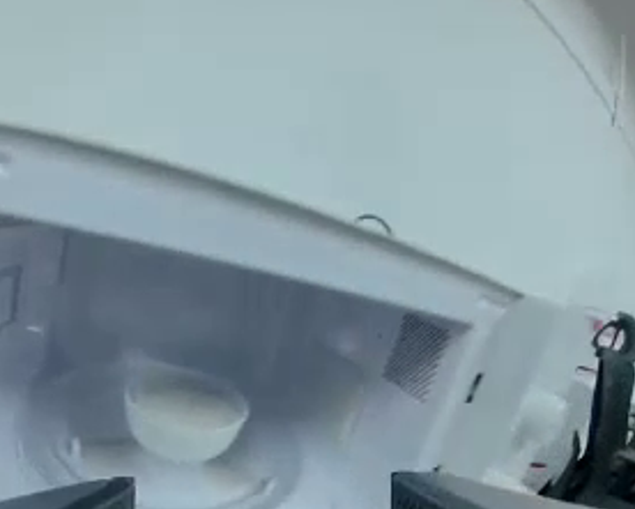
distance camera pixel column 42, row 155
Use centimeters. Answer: About 9.4 cm.
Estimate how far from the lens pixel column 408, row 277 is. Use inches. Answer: About 7.0 in.
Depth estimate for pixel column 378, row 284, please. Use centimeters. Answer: About 17.0 cm.
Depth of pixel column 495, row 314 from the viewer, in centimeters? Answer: About 22.0 cm.
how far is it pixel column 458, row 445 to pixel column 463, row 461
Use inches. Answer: About 0.5 in.
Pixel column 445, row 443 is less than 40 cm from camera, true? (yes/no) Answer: Yes.
